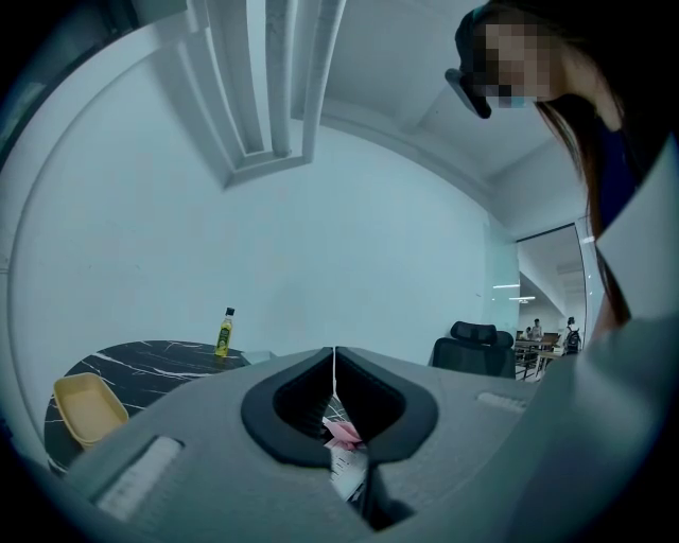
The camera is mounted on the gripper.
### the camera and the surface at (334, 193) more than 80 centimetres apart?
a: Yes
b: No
a

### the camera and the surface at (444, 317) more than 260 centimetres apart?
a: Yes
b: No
b

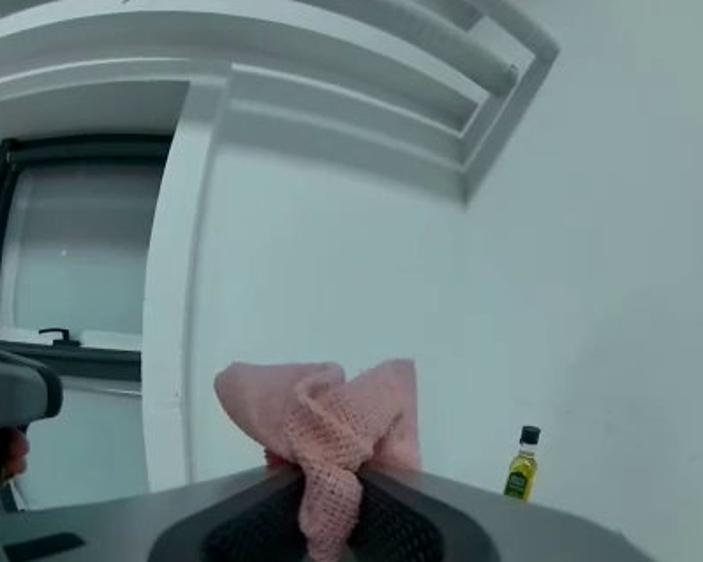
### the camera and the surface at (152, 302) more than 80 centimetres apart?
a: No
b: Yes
a

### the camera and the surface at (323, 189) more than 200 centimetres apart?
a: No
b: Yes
a

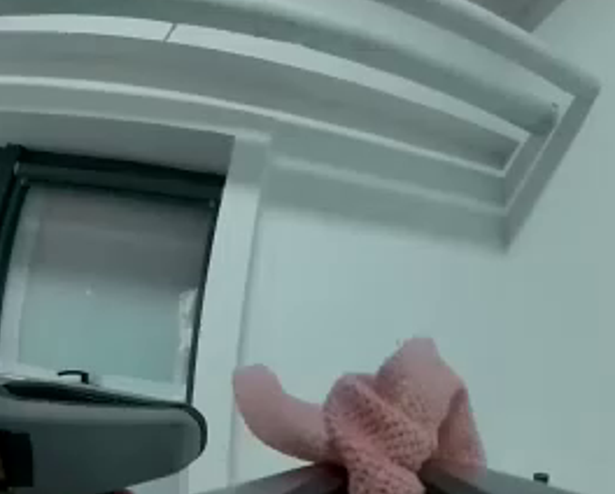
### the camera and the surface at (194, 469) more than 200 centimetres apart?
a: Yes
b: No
b

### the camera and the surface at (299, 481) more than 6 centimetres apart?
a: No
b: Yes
b

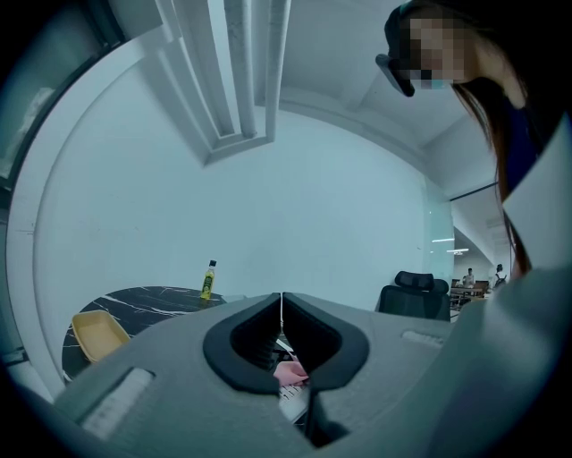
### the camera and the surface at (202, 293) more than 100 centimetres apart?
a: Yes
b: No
b

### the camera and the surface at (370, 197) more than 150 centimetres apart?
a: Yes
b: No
b

